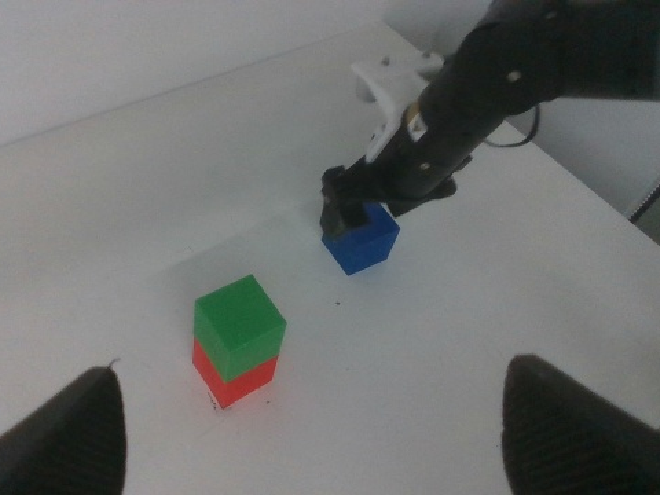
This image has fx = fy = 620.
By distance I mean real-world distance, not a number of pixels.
The distance of the spot at pixel (95, 253) from the spot at pixel (28, 305) is about 0.077 metres.
The segment joining the spot at pixel (321, 270) and the spot at pixel (652, 154) has a length of 0.493 metres.
The image puts the spot at pixel (574, 147) at a depth of 0.906 metres.
The spot at pixel (95, 253) has a depth from the camera of 0.586 metres.
Seen from the camera, the spot at pixel (340, 193) lies at a depth of 0.552 metres.
The spot at pixel (652, 154) sits deeper in the scene than the spot at pixel (28, 305), by 0.281 metres.
